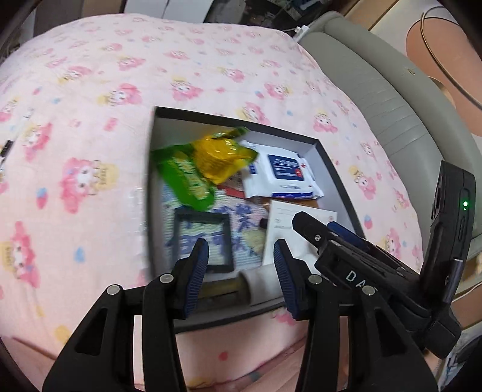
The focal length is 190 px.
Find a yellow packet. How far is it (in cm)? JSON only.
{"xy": [219, 156], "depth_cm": 21.4}
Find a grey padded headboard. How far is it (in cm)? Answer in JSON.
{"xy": [377, 99], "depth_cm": 55.3}
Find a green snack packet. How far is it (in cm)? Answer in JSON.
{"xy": [186, 178], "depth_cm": 23.4}
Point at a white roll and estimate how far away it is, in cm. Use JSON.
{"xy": [259, 280], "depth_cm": 17.4}
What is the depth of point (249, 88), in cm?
46.7
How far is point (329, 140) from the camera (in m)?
0.45
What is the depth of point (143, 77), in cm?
32.0
